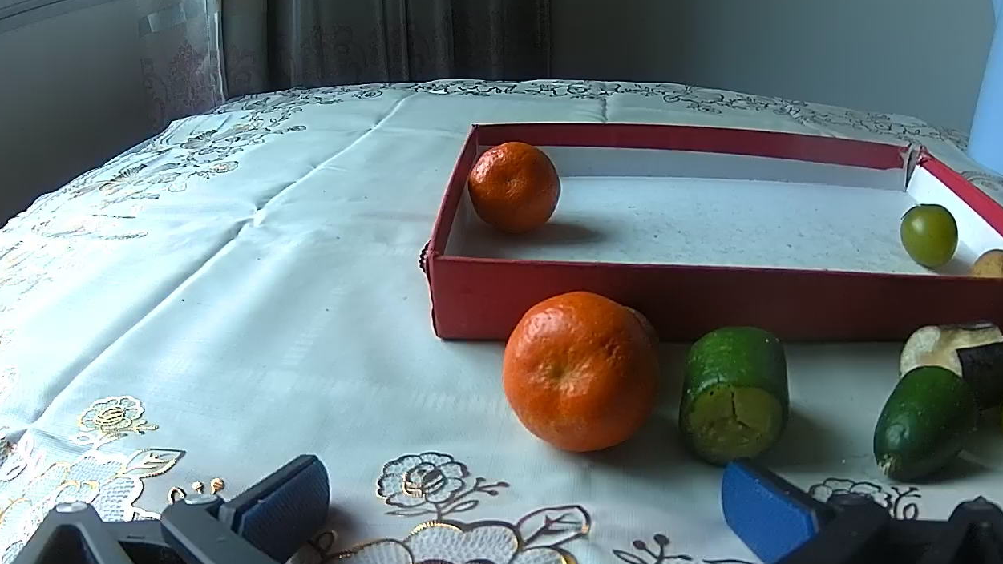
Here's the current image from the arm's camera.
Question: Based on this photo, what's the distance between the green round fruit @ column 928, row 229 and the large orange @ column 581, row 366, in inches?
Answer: 9.2 in

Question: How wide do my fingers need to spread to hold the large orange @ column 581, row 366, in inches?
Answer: 1.7 in

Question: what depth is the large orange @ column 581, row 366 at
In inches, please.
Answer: 6.2 in

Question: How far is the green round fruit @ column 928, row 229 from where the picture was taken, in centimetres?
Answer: 26.5 cm

